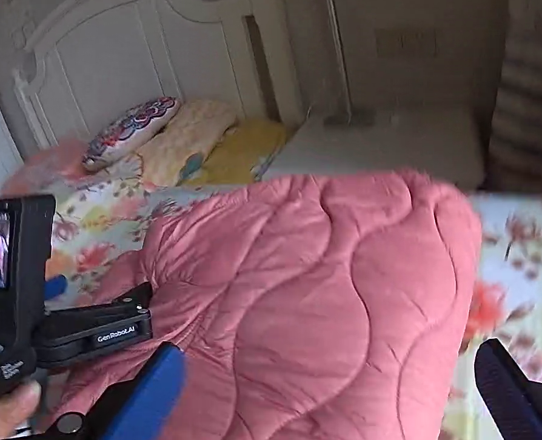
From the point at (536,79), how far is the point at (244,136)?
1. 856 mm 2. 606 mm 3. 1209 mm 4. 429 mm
1
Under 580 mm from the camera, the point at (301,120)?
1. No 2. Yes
1
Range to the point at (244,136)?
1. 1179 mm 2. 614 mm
1
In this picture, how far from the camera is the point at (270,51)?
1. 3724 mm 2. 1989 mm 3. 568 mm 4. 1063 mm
4
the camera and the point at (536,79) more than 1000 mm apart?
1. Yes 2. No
2
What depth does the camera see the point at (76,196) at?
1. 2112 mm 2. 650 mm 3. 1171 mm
2
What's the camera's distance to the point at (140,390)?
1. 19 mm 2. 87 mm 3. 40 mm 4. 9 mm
2
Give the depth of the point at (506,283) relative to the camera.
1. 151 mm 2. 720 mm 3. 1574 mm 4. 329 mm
4
